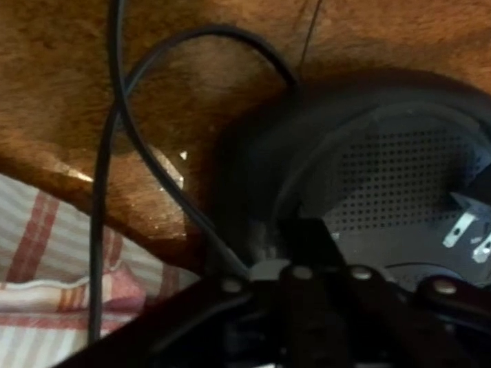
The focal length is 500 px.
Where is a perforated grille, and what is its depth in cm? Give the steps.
Position in the image: (388, 178)
Edge pixels: (387, 132), (395, 226)
Size in the image = √((395 − 387)² + (226 − 132)²) = 94 px
Actual size ≈ 3.5 cm
Distance from the camera = focal length × actual size ÷ size in the image = 500 × 3.5 ÷ 94 = 18.6 cm
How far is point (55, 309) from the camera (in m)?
0.17
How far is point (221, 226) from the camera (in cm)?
19.8
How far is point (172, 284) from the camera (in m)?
0.21
